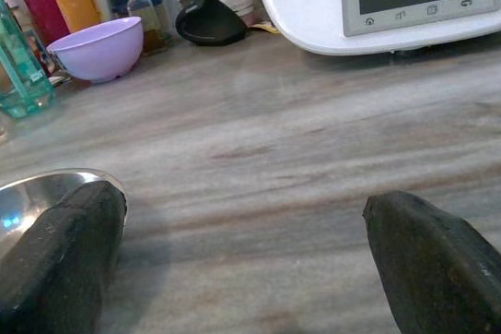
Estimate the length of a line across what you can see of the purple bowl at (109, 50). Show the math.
Physical span ≈ 11.3 cm
Edge pixels: (63, 66), (143, 39)
Span in pixels = √((143 − 63)² + (66 − 39)²) = 84 px
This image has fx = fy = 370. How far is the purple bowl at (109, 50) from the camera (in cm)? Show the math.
Depth = focal length × physical span / span in pixels = 370 × 11.3 / 84 = 49.8 cm
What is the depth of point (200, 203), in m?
0.225
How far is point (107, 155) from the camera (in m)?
0.324
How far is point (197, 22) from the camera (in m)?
0.540
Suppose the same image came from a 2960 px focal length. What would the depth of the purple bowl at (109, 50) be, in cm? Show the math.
Depth = focal length × physical span / span in pixels = 2960 × 11.3 / 84 = 398.2 cm
